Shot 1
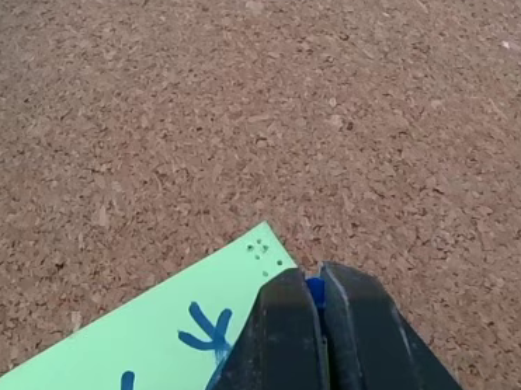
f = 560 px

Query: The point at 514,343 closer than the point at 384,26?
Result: Yep
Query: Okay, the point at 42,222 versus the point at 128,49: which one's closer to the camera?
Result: The point at 42,222
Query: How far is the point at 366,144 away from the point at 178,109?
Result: Around 4.9 centimeters
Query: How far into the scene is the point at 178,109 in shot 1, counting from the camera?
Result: Around 14.4 centimeters
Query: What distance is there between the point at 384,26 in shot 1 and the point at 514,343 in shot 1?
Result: Around 9.9 centimeters
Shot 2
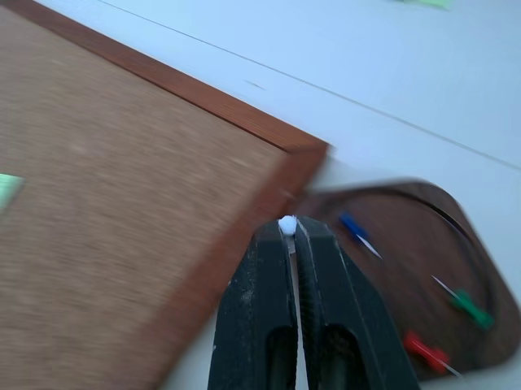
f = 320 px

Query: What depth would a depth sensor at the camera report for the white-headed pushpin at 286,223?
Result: Around 9.5 centimeters
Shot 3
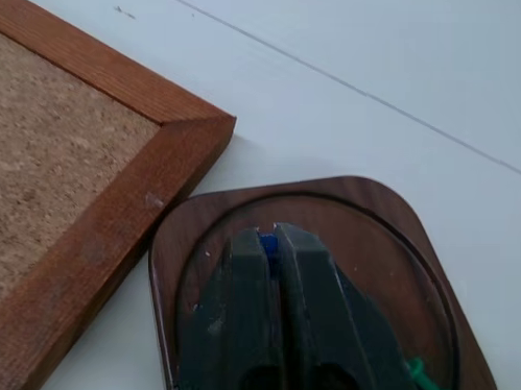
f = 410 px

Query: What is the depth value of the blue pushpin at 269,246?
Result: Around 9.0 centimeters
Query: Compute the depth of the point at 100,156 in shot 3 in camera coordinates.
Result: Around 12.6 centimeters
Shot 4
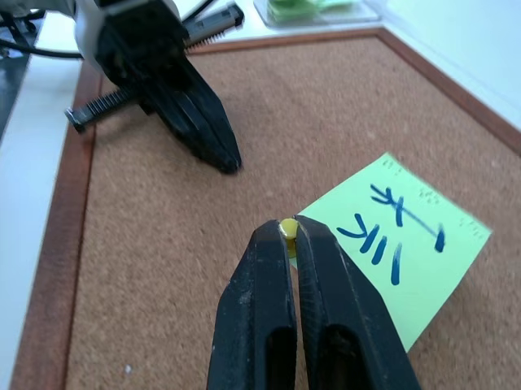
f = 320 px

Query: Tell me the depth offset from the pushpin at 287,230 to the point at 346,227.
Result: Around 5.0 centimeters
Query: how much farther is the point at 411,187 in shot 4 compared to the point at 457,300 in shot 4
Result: Around 3.7 centimeters
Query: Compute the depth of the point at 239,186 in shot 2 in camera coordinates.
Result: Around 16.0 centimeters
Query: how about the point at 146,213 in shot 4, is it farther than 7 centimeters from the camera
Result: Yep
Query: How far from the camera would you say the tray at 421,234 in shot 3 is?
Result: Around 14.0 centimeters
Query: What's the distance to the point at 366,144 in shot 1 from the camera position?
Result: Around 13.6 centimeters
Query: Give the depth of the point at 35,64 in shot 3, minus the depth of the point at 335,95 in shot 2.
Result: -8.3 centimeters
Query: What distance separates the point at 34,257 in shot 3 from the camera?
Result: Around 10.6 centimeters
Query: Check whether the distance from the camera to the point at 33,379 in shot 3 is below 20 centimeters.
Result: Yep
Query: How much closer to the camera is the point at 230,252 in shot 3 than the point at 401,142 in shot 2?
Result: 11.4 centimeters
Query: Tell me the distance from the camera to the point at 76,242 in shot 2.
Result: Around 14.1 centimeters
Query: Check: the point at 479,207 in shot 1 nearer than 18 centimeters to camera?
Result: Yep
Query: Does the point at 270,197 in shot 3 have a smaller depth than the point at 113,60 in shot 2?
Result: Yep
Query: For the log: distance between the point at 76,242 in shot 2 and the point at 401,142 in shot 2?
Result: Around 18.8 centimeters
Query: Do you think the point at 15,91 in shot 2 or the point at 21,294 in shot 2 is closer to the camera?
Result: The point at 21,294 in shot 2
